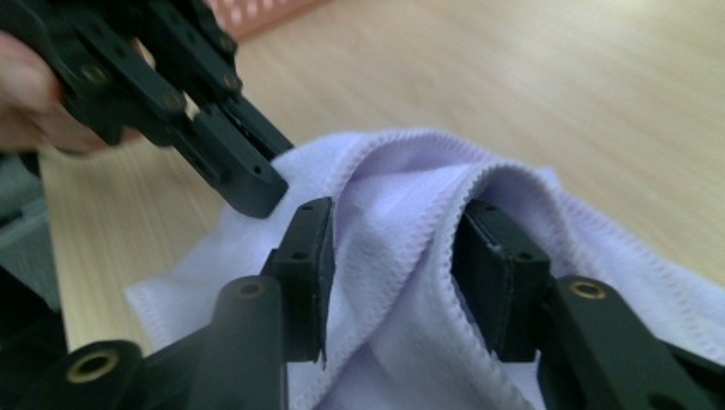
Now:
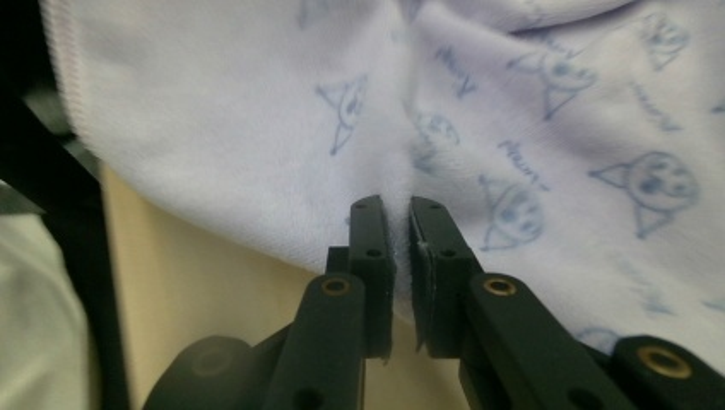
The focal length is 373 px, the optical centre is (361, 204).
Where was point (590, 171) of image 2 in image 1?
hidden
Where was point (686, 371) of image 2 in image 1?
on the gripper
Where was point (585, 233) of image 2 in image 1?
hidden
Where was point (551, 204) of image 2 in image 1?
hidden
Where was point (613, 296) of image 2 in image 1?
out of view
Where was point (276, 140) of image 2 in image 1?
hidden
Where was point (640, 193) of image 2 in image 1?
hidden
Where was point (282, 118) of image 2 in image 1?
hidden
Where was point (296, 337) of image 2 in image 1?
on the gripper
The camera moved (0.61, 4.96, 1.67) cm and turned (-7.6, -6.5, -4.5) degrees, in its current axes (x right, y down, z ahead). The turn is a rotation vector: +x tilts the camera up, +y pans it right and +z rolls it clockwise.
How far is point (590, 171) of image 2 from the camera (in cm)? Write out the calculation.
Same point in image 1: hidden, so can't triangulate
Depth by eye ≈ 14.5 cm
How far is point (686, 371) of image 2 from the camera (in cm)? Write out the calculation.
Same point in image 1: it moves with the camera, so can't triangulate
Depth by eye ≈ 5.0 cm
